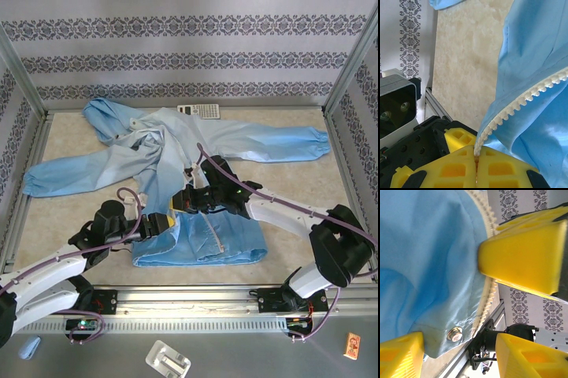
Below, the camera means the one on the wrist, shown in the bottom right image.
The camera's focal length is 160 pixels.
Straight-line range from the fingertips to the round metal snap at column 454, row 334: 0.7 cm.
